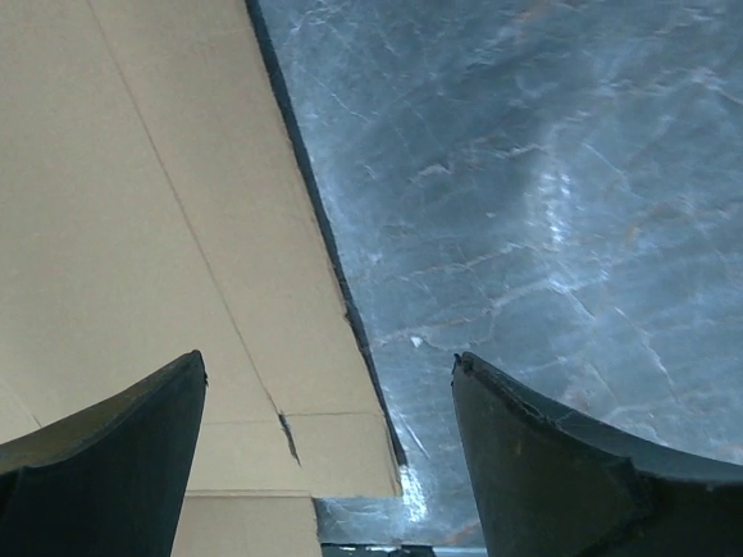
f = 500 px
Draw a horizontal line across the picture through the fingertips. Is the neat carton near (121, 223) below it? No.
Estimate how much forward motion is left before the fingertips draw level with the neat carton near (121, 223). 9.6 centimeters.
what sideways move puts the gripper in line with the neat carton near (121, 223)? 9.6 centimeters to the left.
